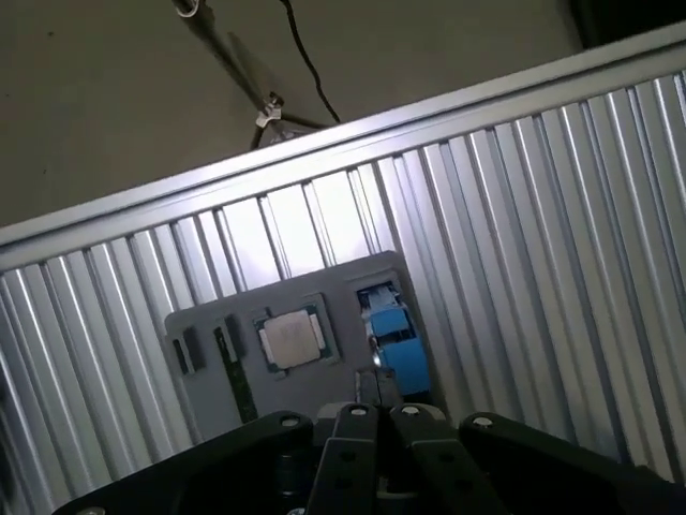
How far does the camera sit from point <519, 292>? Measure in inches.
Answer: 14.1
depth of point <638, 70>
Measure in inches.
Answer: 13.6
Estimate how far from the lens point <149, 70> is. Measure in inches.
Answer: 43.3
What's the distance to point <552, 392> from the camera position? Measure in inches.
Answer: 14.3
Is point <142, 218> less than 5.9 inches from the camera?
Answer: No
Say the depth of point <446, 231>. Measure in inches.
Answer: 14.0
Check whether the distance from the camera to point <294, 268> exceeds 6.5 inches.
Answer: Yes
